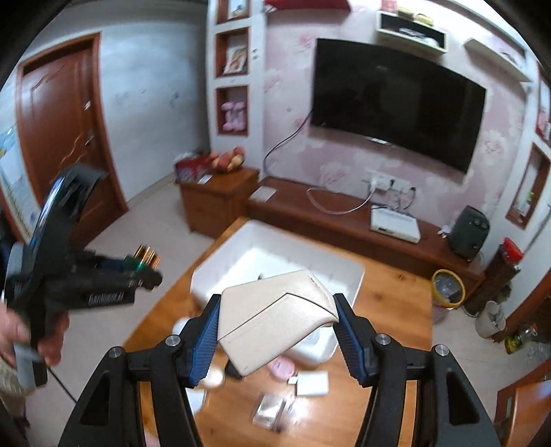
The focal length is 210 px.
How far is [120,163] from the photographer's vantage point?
65.05 inches

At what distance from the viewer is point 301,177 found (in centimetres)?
151.4

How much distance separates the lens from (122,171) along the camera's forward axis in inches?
67.28

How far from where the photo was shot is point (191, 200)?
138.7 centimetres

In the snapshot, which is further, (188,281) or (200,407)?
(188,281)

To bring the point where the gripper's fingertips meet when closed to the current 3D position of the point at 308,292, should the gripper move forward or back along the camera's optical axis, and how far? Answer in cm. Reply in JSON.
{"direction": "back", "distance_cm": 2.9}

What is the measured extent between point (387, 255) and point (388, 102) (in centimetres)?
90.7

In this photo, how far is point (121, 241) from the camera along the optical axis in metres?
1.531

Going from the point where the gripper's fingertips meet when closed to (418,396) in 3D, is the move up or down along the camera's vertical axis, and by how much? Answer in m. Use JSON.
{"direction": "down", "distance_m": 0.023}

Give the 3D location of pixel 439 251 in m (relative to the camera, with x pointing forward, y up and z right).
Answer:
(1.034, -0.054, 0.987)

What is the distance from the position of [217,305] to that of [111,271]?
9.4 centimetres

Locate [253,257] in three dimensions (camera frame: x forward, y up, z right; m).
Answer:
(0.565, -0.039, -0.067)

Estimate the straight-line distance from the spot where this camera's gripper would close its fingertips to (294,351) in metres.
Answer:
0.235

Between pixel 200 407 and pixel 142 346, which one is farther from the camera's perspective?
pixel 142 346

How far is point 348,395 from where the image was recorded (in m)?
0.308

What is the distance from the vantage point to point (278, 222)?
4.445 feet

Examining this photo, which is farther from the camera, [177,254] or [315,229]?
[177,254]

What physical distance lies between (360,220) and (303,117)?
761 mm

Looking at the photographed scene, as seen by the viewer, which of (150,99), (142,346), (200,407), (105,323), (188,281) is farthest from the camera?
(150,99)

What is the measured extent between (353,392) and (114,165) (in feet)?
7.947

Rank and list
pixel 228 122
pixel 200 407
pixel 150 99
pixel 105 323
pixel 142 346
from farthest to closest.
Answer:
1. pixel 150 99
2. pixel 228 122
3. pixel 105 323
4. pixel 142 346
5. pixel 200 407

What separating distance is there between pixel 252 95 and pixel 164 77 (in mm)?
1483

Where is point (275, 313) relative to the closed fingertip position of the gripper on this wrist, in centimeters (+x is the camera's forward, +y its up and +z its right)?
(-3.4, 0.4, -0.3)

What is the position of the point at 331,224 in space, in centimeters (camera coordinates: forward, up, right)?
(117.9, 10.4, 29.7)

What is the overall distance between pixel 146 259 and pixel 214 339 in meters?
0.140

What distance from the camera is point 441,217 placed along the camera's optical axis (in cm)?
118.3

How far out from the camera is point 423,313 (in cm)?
43.8
